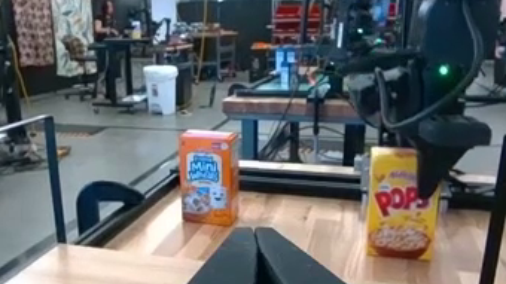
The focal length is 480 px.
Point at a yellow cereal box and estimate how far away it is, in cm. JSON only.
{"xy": [401, 214], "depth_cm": 54.1}
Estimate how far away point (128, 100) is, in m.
5.079
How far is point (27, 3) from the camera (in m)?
4.211
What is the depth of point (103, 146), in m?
4.206
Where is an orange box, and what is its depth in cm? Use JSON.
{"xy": [209, 156], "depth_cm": 64.3}
